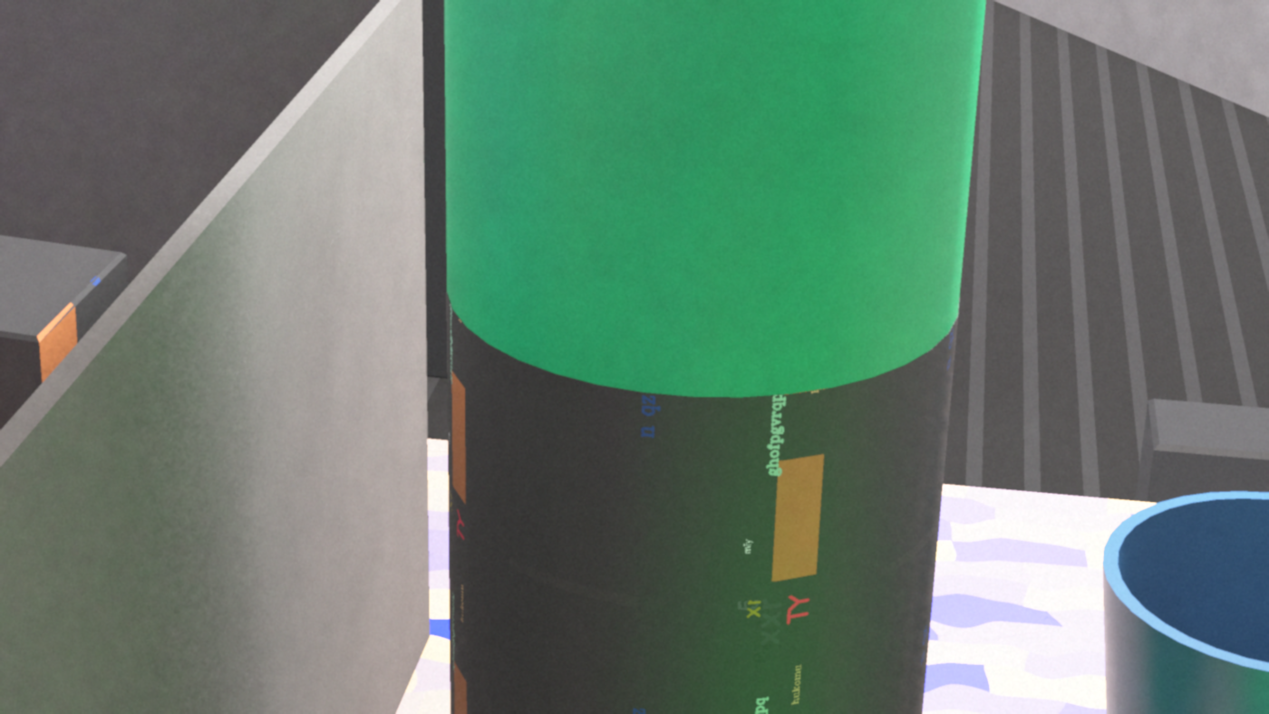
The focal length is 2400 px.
(1) Estimate depth: the spot at pixel (x=606, y=532). Give it in m. Reply in plain English.
Solution: 0.387m.
(2) Please estimate how far the spot at pixel (x=504, y=479) lies from the spot at pixel (x=865, y=489). Give it in m. Reply in plain English.
Solution: About 0.059m.
(3) How far does the spot at pixel (x=925, y=347) lie from the point of view of this shot, in m? Reply in plain English.
Solution: It's 0.390m away.
(4) The spot at pixel (x=921, y=673) and the spot at pixel (x=248, y=701): distance, in m? Reply in plain English.
Solution: Close to 0.123m.
(5) How much distance separates the camera from the spot at pixel (x=504, y=479), in m? Reply in plain English.
Solution: Estimated at 0.396m.
